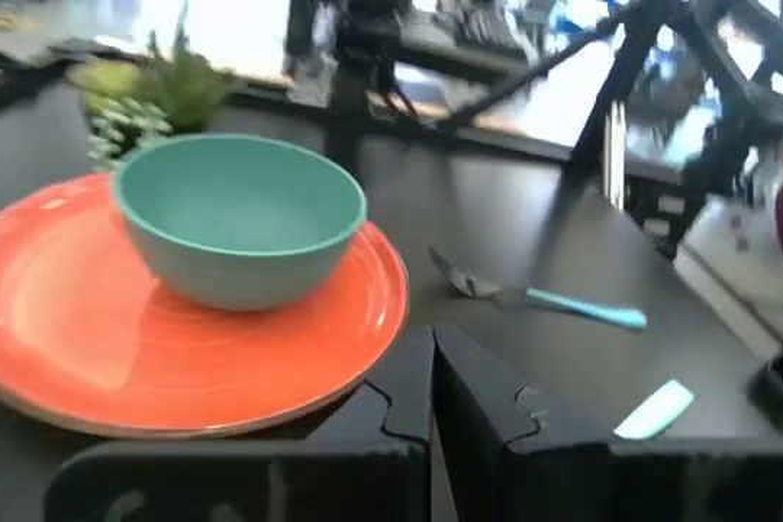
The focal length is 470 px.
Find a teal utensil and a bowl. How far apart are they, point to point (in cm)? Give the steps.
Teal utensil: pixel (627, 318), depth ≈ 41.1 cm
Bowl: pixel (244, 209), depth ≈ 35.2 cm
Difference across the image ≈ 32.9 cm
Depth difference = 41.1 - 35.2 = 5.9 cm
Distance = sqrt(difference across the image^2 + depth difference^2) = sqrt(32.9^2 + 5.9^2) = 33.4 cm
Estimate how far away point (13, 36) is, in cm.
272.4
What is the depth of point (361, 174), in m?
0.53
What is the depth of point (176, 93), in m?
0.38
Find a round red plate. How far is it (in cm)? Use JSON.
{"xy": [115, 360], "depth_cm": 25.1}
